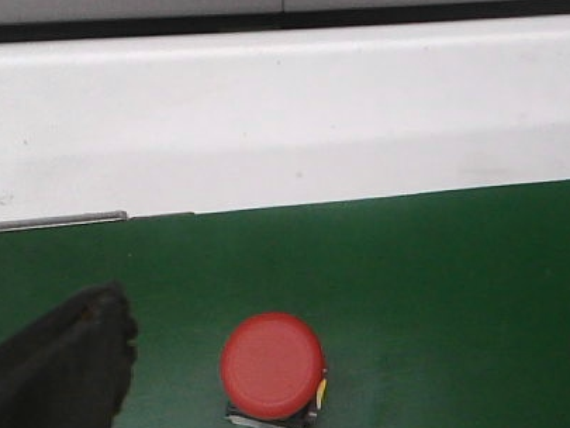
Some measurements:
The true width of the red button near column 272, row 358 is 0.038m.
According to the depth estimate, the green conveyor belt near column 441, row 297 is 0.350m from the camera.
